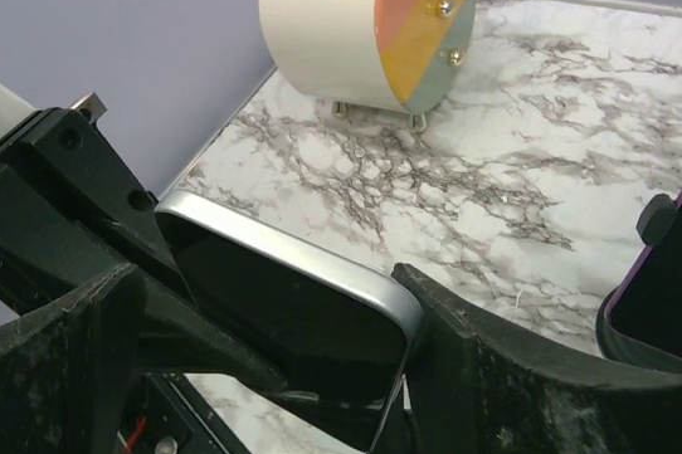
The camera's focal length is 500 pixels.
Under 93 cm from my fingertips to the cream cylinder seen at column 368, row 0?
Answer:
Yes
